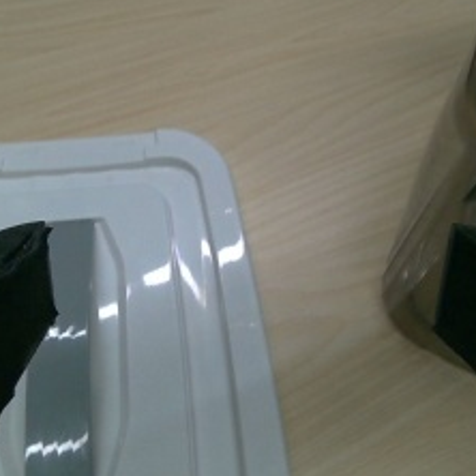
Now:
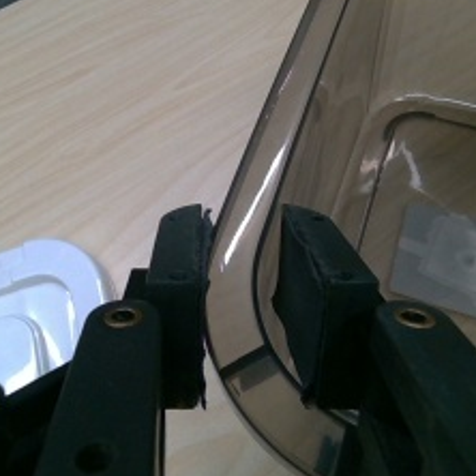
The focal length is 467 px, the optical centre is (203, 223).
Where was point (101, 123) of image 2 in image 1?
[225, 54]
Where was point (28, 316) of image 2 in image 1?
[157, 189]
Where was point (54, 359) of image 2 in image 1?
[180, 228]
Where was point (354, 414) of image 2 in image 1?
on the gripper
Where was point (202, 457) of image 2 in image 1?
[307, 327]
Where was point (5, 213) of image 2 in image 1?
[133, 107]
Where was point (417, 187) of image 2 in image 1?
out of view
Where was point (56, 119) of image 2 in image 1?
[183, 42]
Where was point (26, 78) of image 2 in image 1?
[155, 4]
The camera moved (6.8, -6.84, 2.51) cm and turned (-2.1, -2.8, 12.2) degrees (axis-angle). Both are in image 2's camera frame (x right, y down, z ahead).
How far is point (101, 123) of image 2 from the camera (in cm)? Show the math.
Same point in image 1: (225, 54)
Lens distortion: small
Without the rotation = (225, 54) rotated by (2.1, 2.8, -12.2) degrees = (210, 31)
Disparity in x = 210 - 101 = 109 px
Pixels from centre = 210 - 203 = 7 px
Depth = (focal length × move right - pixels from centre × move ahead) / disparity = (467 × 6.8 - 7 × 2.51) / 109 = (3175.6 - 17.57) / 109 = 3158.03 / 109 = 29.0 cm
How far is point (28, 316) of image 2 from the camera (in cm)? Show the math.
Same point in image 1: (157, 189)
Lens distortion: small
Without the rotation = (157, 189) rotated by (2.1, 2.8, -12.2) degrees = (172, 180)
Disparity in x = 172 - 28 = 144 px
Pixels from centre = 172 - 203 = -31 px
Depth = (focal length × move right - pixels from centre × move ahead) / disparity = (467 × 6.8 - (-31) × 2.51) / 144 = (3175.6 - (-77.81)) / 144 = 3253.41 / 144 = 22.6 cm
